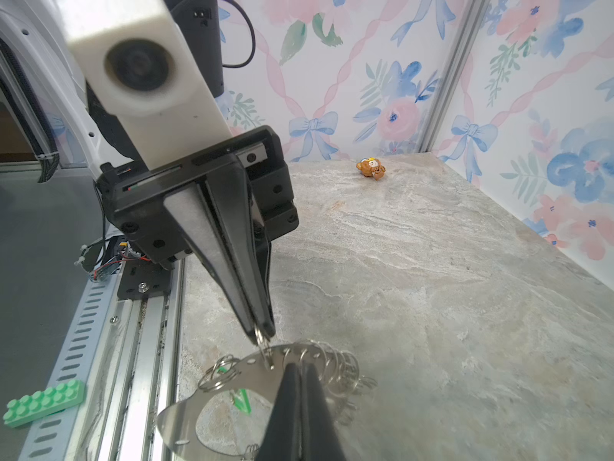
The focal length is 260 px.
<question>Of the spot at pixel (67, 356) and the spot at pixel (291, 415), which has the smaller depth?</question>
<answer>spot at pixel (291, 415)</answer>
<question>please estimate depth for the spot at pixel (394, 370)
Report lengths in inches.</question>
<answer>13.1</answer>
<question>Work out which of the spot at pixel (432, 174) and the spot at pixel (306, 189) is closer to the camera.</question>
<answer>spot at pixel (306, 189)</answer>
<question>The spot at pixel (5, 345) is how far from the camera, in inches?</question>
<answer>12.3</answer>
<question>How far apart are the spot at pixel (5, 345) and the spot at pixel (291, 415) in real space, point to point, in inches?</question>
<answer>17.6</answer>
